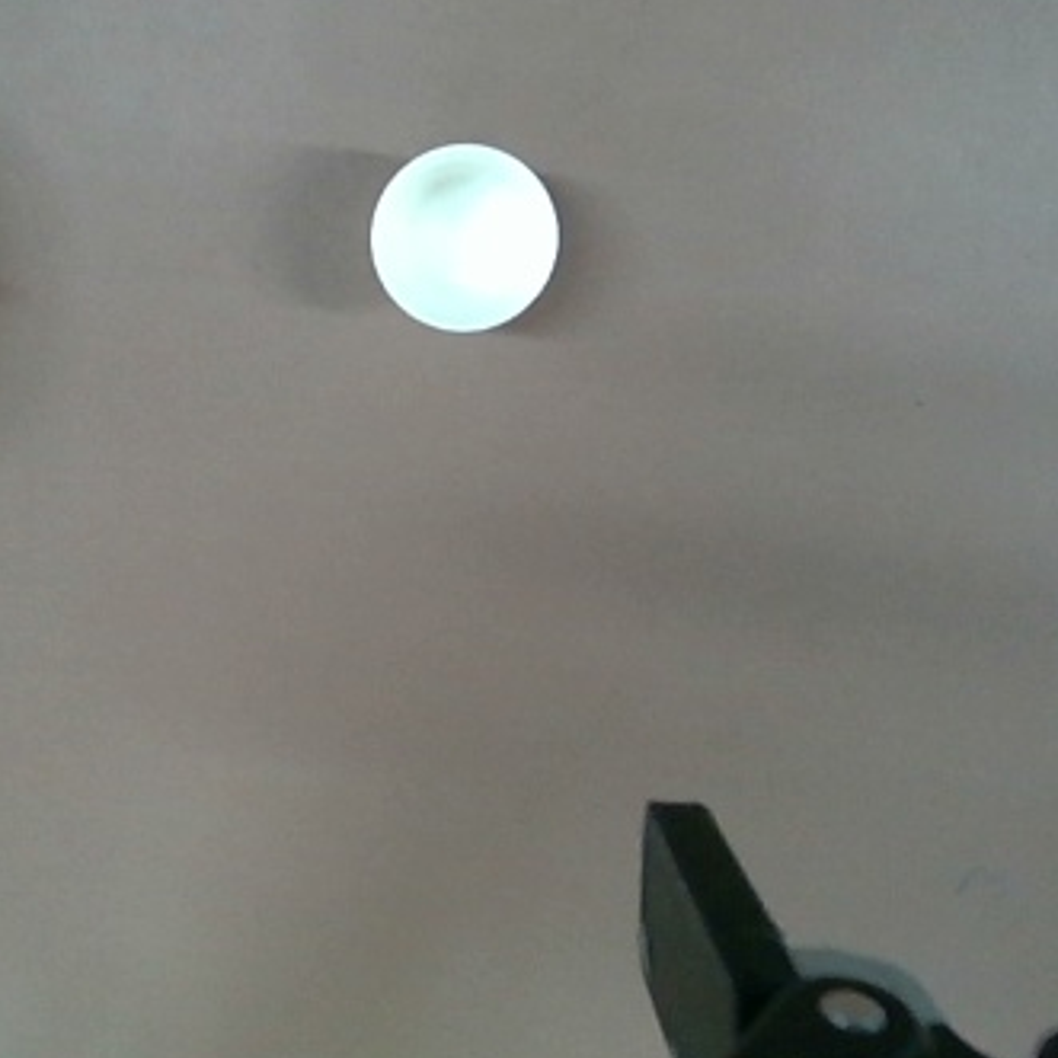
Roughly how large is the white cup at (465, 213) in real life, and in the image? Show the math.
Actual span: about 7.7 cm
Edges: (465, 145), (465, 330)
Span in pixels = 330 - 145 = 185 px
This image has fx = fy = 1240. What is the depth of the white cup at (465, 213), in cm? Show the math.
Depth = focal length * actual span / span in pixels = 1240 * 7.7 / 185 = 51.6 cm
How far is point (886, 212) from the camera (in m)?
0.584
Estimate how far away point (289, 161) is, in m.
0.593
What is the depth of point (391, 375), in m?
0.610
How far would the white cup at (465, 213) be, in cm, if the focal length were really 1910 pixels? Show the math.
Depth = focal length * actual span / span in pixels = 1910 * 7.7 / 185 = 79.5 cm
